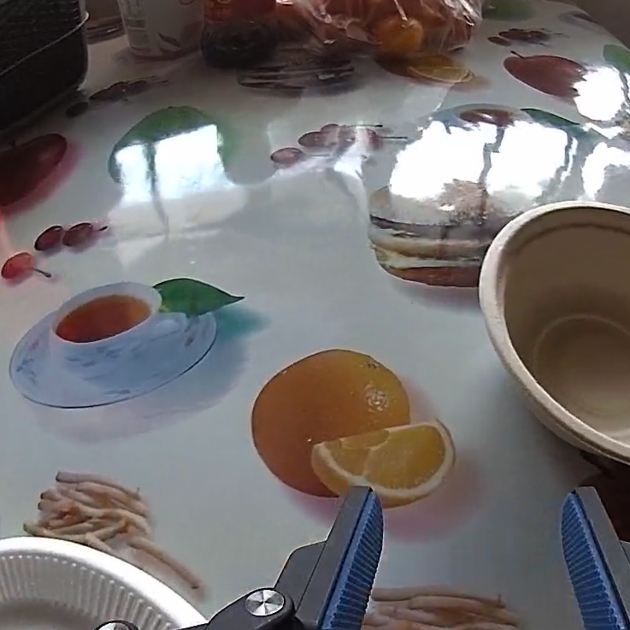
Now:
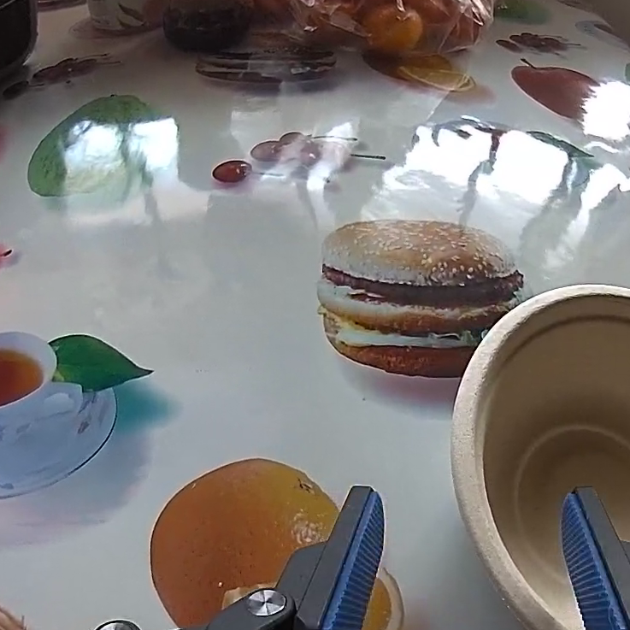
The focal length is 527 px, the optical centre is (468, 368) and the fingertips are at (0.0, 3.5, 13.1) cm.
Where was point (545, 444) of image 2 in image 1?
[554, 328]
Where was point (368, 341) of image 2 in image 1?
[411, 264]
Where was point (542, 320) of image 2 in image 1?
[533, 228]
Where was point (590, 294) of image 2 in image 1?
[571, 207]
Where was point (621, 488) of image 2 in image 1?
[620, 359]
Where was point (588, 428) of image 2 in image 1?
[588, 317]
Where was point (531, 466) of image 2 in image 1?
[546, 341]
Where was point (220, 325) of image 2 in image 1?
[293, 262]
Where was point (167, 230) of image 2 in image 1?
[238, 201]
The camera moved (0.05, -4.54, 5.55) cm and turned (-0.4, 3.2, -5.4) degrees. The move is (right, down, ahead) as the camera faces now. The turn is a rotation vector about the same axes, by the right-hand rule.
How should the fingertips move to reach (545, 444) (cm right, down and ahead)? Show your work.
Match in image 1: (554, 328)
Lens distortion: small
Corrected for the turn = (554, 328) rotated by (0.4, -3.2, 5.4) degrees = (528, 331)
Parallax in y = 331 - 444 = -113 px
Pixels from centre = 331 - 368 = -37 px
Depth = (focal length × move down - pixels from centre × move ahead) / parallax = (527 × (-4.54) - (-37) × 5.55) / (-113) = (-2392.58 - (-205.35)) / (-113) = -2187.23 / (-113) = 19.4 cm
Right of the camera = (x - centre x) × depth / focal length = (545 - 468) × 19.4 / 527 = 2.8 cm
Down from the camera = (y - centre y) × depth / focal length = (444 - 368) × 19.4 / 527 = 2.8 cm
Offset = (right, down, depth) - fingertips = (2.8, 2.8, 19.4) - (0.0, 3.5, 13.1) = (2.8, -0.7, 6.3) cm
Would closing now pinch that exact spot? no
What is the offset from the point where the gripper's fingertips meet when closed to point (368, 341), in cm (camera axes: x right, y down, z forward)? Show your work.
Match in image 1: (411, 264)
Lens distortion: small
Corrected for the turn = (411, 264) rotated by (0.4, -3.2, 5.4) degrees = (391, 253)
Parallax in y = 253 - 341 = -88 px
Pixels from centre = 253 - 368 = -115 px
Depth = (focal length × move down - pixels from centre × move ahead) / parallax = (527 × (-4.54) - (-115) × 5.55) / (-88) = (-2392.58 - (-638.25)) / (-88) = -1754.33 / (-88) = 19.9 cm
Right of the camera = (x - centre x) × depth / focal length = (368 - 468) × 19.9 / 527 = -3.8 cm
Down from the camera = (y - centre y) × depth / focal length = (341 - 368) × 19.9 / 527 = -1.0 cm
Offset = (right, down, depth) - fingertips = (-3.8, -1.0, 19.9) - (0.0, 3.5, 13.1) = (-3.8, -4.5, 6.8) cm
Would closing now pinch that exact spot? no
